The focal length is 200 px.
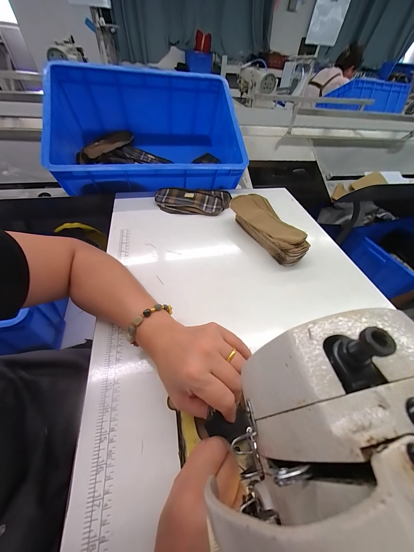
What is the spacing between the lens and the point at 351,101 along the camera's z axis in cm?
122.6

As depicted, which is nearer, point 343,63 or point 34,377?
point 34,377

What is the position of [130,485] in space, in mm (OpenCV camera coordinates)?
(-79, 217, 202)

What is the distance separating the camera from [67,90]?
1.918ft

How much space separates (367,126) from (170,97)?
929mm

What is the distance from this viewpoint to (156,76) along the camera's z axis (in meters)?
0.60

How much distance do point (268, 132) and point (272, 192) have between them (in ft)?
1.48

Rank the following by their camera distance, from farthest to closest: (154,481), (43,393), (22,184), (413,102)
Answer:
1. (413,102)
2. (22,184)
3. (43,393)
4. (154,481)

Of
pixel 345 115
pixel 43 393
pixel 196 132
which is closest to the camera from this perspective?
pixel 43 393

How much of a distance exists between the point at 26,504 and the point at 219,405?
32.1cm

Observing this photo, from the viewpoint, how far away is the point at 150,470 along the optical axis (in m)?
0.21

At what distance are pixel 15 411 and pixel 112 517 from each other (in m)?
0.25

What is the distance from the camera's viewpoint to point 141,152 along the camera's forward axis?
686 millimetres

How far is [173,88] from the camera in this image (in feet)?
2.02

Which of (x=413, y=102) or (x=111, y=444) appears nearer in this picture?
(x=111, y=444)

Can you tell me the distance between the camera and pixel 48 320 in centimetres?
58.3

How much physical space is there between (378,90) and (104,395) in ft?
6.61

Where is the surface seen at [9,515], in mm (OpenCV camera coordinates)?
(-252, 305, 248)

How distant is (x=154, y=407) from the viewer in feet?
0.81

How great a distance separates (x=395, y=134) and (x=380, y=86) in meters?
0.54

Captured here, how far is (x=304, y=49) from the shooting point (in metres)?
1.30

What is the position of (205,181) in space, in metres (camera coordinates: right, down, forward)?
(-0.005, -0.283, 0.581)

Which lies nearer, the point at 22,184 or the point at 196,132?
the point at 22,184
